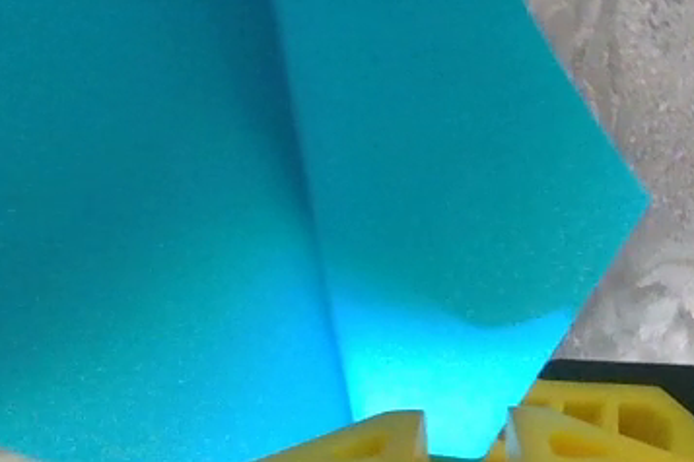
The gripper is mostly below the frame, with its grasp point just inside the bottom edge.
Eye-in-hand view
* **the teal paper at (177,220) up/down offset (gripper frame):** Up 2.2 centimetres
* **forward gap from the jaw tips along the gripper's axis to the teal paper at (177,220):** 1.7 centimetres
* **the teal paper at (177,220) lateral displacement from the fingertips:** Left 3.7 centimetres
